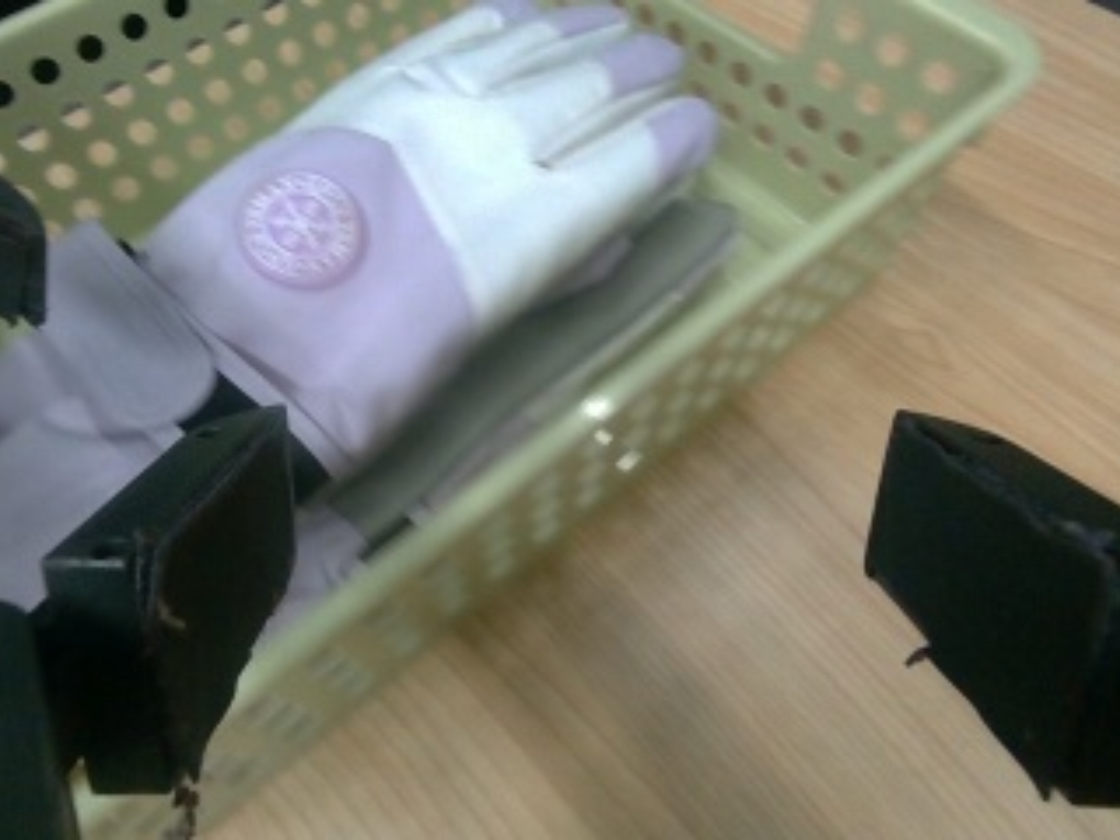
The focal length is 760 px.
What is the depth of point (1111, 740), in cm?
6.7
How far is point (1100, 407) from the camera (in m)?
0.23
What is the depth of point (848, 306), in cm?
24.9
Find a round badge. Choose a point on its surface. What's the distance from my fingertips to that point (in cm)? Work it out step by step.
Where the fingertips would meet: at (566, 463), depth ≈ 11.2 cm
Round badge: at (299, 225), depth ≈ 18.3 cm
Ahead = object depth − fingertip depth = 18.3 − 11.2 = 7.1 cm
Right of the fingertips ≈ -5.9 cm
Down from the fingertips ≈ -5.3 cm
Straight-line distance = √(ahead² + right² + down²) = √(7.1² + (-5.9)² + (-5.3)²) = 10.6 cm
